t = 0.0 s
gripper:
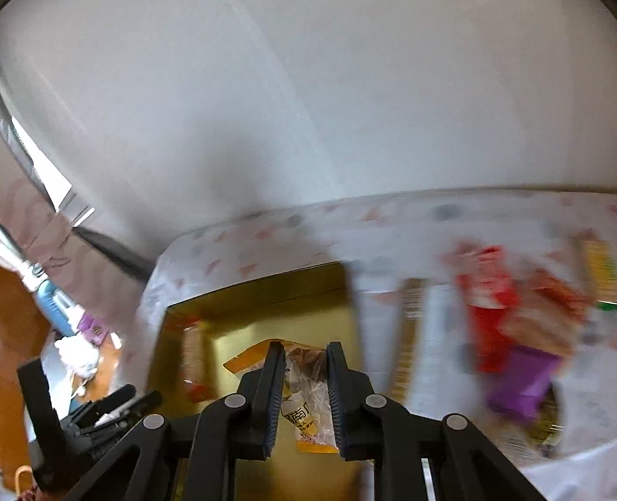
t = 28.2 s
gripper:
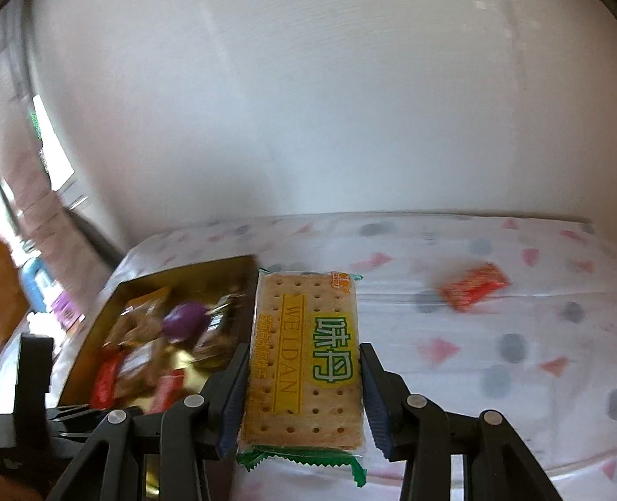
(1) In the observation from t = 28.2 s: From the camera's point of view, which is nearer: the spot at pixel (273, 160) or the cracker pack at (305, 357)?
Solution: Weighing the spot at pixel (273, 160) against the cracker pack at (305, 357) for camera distance, the nearer is the cracker pack at (305, 357).
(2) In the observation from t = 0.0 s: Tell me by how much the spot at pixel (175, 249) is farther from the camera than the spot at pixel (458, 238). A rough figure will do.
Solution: The depth offset of the spot at pixel (175, 249) relative to the spot at pixel (458, 238) is 0.24 meters.
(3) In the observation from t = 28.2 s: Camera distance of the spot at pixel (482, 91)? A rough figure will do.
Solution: The depth of the spot at pixel (482, 91) is 0.23 meters.
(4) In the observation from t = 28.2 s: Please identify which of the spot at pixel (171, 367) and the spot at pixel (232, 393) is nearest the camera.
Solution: When the spot at pixel (171, 367) and the spot at pixel (232, 393) are compared by distance to the camera, the closer is the spot at pixel (232, 393).
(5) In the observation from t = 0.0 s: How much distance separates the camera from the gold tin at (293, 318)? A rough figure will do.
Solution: Along the camera's viewing axis, the gold tin at (293, 318) is 0.30 meters out.
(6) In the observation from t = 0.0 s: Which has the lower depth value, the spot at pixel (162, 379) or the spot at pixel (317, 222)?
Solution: Looking at the spot at pixel (162, 379) and the spot at pixel (317, 222), what sits nearer the lens is the spot at pixel (162, 379).
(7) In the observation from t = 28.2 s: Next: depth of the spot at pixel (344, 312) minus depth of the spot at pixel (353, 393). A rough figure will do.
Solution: Seen from the camera, the spot at pixel (344, 312) lies further off than the spot at pixel (353, 393) by about 0.03 meters.
